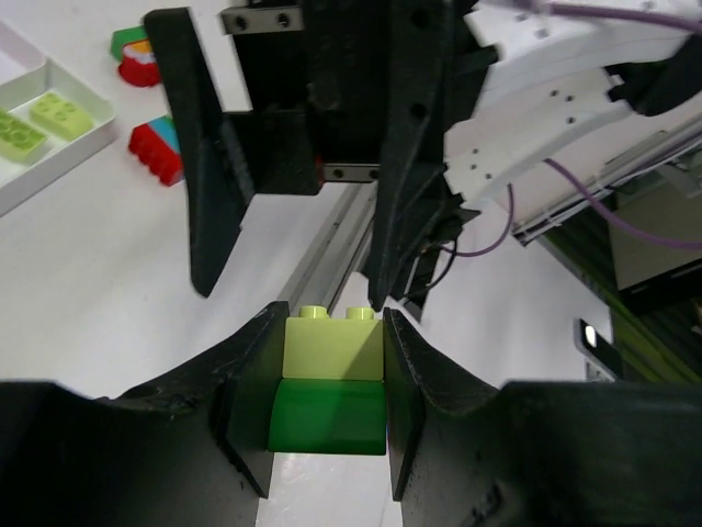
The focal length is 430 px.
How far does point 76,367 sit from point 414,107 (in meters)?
0.346

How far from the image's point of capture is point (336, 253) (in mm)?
598

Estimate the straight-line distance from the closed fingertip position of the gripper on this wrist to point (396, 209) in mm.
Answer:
53

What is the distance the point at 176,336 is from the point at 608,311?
0.961 meters

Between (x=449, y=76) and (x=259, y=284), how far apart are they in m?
0.362

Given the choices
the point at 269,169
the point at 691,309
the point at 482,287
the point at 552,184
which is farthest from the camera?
the point at 691,309

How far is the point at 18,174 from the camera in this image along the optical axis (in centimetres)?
36.1

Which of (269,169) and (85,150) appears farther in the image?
(85,150)

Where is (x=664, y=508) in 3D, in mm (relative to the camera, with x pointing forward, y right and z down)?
(28, 21, 16)

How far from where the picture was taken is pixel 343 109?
8.09 inches

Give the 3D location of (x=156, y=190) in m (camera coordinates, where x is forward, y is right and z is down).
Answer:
(0.472, -0.214, -0.085)

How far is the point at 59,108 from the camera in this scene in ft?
1.399

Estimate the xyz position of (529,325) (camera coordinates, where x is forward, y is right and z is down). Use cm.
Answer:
(77.2, 32.1, 10.4)

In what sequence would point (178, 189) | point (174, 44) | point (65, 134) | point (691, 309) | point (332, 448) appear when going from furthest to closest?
point (691, 309)
point (178, 189)
point (65, 134)
point (174, 44)
point (332, 448)

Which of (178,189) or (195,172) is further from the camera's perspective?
(178,189)

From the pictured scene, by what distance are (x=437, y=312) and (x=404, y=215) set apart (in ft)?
1.582

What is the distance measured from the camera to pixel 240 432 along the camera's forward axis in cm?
8.8

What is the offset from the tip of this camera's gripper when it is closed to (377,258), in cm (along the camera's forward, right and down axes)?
(2.5, 1.7, -2.0)

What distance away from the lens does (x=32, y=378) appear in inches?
13.19

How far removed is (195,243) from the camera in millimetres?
188

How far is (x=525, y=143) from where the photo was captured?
0.464 meters

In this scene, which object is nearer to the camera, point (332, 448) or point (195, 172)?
point (332, 448)

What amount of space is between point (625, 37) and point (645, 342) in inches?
152.43

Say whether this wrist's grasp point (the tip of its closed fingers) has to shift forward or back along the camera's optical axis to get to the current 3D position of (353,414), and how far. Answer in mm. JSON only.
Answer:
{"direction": "back", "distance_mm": 31}

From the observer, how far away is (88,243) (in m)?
0.405

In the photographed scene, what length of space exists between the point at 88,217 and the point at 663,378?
13.306 feet

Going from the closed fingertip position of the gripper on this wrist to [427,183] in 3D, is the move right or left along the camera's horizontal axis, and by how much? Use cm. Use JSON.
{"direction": "right", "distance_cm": 4.1}
